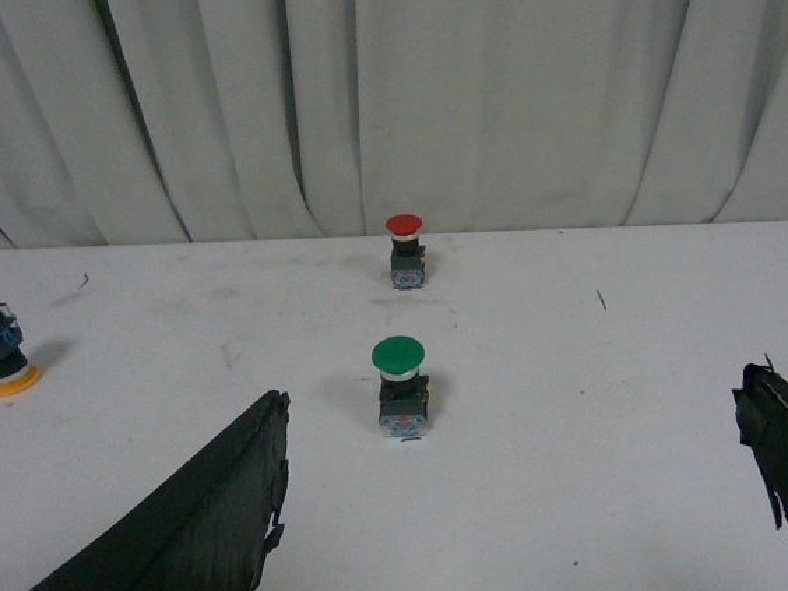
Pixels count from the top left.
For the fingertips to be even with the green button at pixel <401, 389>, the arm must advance two hundred twenty-seven millimetres.
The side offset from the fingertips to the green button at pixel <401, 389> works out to forty-two millimetres to the left.
